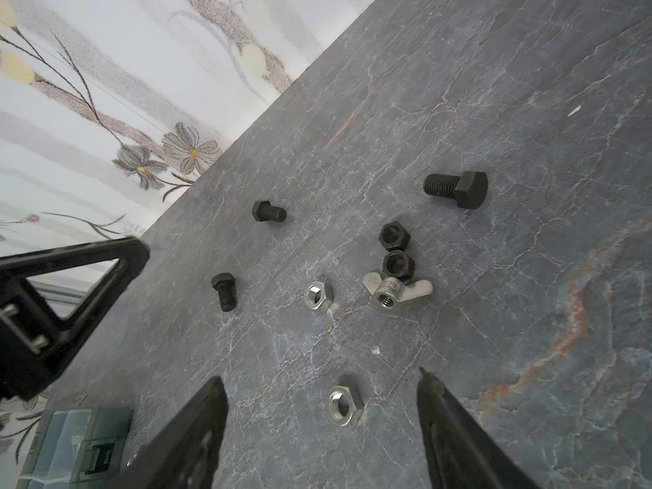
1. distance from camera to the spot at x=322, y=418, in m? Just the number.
0.218
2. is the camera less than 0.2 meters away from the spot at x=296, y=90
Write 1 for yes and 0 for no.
0
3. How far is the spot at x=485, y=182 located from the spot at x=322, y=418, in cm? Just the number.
20.2
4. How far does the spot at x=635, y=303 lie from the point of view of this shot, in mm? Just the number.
140
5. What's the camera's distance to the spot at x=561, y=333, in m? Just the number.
0.153
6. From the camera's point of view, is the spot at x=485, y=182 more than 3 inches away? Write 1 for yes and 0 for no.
1
